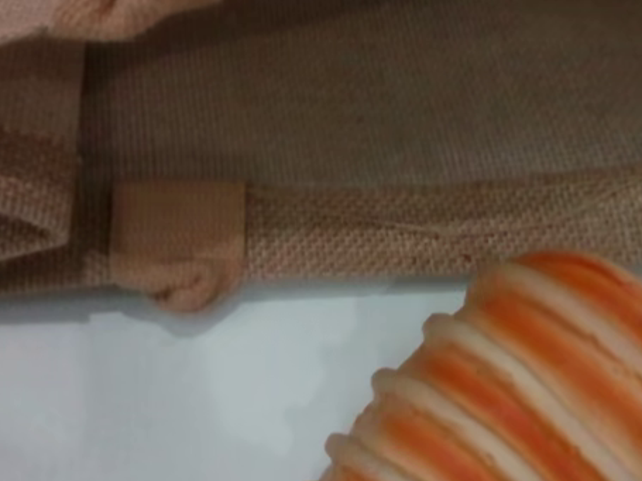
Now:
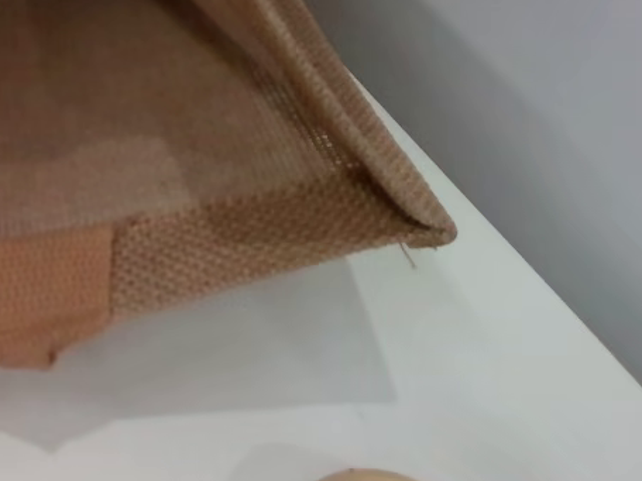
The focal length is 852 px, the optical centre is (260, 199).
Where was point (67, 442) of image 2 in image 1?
out of view
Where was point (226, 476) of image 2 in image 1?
out of view
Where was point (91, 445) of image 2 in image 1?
out of view
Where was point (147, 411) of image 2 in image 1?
out of view
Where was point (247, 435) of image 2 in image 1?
out of view
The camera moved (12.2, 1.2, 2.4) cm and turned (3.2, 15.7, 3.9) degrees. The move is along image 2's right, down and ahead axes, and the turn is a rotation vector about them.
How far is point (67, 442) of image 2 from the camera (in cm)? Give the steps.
Same point in image 1: out of view, so can't triangulate
Depth by eye: about 19.1 cm
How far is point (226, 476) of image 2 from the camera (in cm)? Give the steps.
Same point in image 1: out of view, so can't triangulate
Depth by eye: about 19.6 cm
